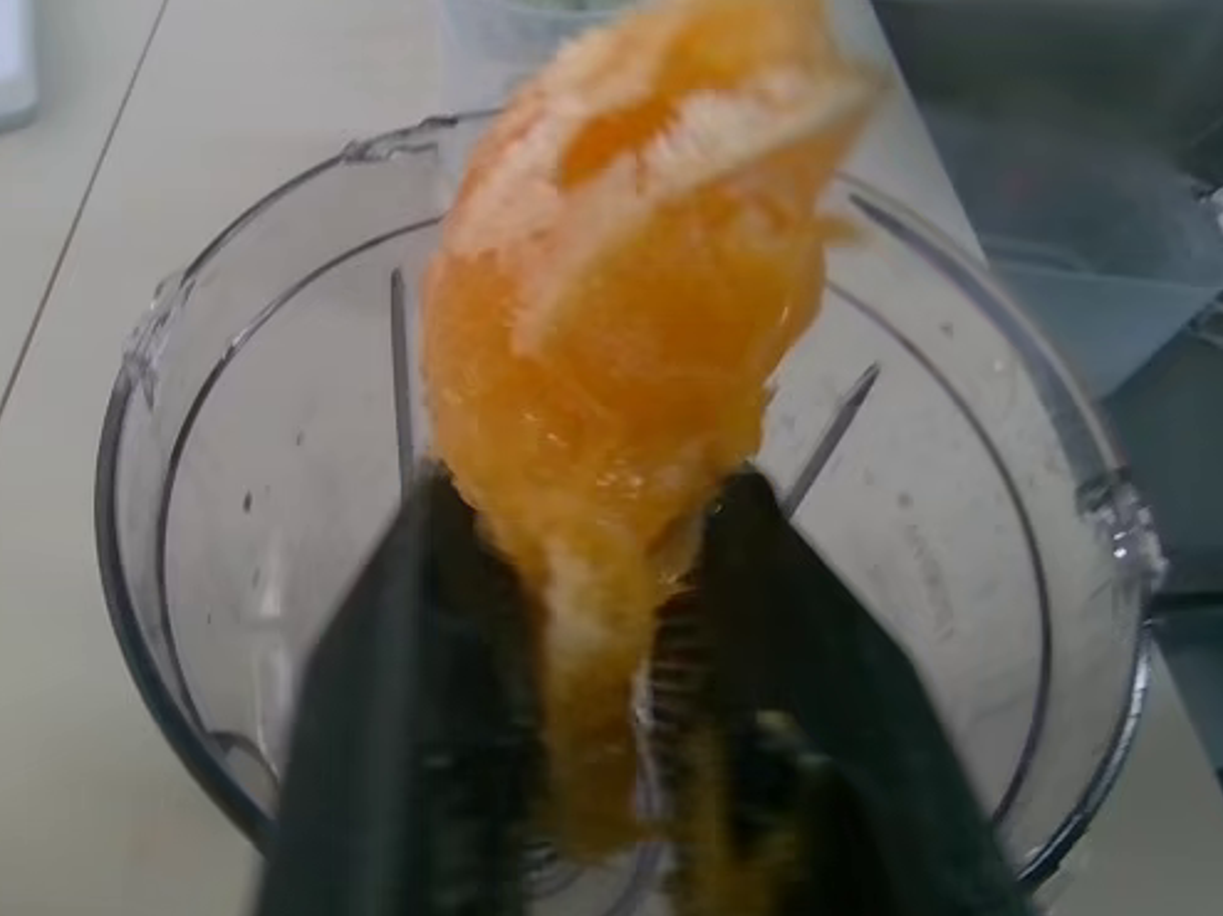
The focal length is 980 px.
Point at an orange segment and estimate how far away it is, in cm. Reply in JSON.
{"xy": [622, 285], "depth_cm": 6.1}
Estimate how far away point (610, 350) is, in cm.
6.2
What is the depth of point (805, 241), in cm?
6.4
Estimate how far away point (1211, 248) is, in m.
0.988
